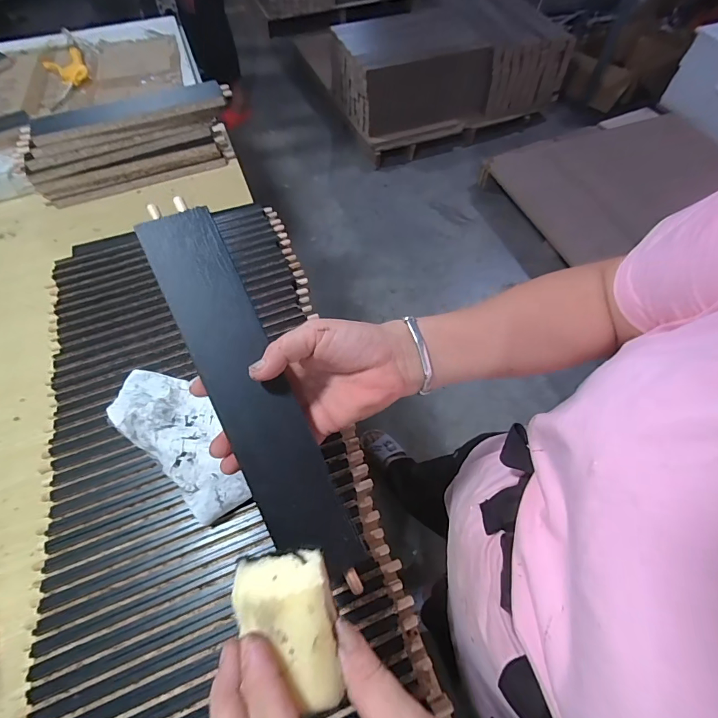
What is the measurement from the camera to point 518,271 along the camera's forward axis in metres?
1.800

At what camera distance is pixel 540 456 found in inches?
11.94

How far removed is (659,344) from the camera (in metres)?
0.229

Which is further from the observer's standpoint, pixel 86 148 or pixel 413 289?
pixel 413 289

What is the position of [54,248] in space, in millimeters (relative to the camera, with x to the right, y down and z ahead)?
(-473, -172, 627)

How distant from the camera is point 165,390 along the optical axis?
42.7cm

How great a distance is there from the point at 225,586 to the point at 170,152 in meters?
0.654

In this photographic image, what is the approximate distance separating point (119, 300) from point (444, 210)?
1741 millimetres

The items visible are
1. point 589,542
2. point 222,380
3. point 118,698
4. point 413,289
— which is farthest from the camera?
point 413,289

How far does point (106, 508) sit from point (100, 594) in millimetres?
73

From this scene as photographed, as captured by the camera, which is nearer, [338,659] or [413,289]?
[338,659]

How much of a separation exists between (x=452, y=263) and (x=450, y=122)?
898mm

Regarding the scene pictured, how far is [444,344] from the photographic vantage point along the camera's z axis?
316 millimetres

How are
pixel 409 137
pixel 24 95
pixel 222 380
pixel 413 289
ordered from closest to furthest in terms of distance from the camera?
pixel 222 380, pixel 24 95, pixel 413 289, pixel 409 137

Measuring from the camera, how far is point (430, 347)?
1.025 ft

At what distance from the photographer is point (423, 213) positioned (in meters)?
1.930

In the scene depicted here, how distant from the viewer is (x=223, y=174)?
72.9cm

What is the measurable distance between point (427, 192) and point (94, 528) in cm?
200.5

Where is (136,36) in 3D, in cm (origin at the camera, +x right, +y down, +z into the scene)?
(-55.0, -79.8, 99.8)

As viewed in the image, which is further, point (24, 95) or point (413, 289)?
point (413, 289)

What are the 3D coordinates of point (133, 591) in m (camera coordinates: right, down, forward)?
(-0.197, 0.203, 0.352)

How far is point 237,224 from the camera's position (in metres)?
0.572

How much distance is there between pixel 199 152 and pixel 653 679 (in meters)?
0.813
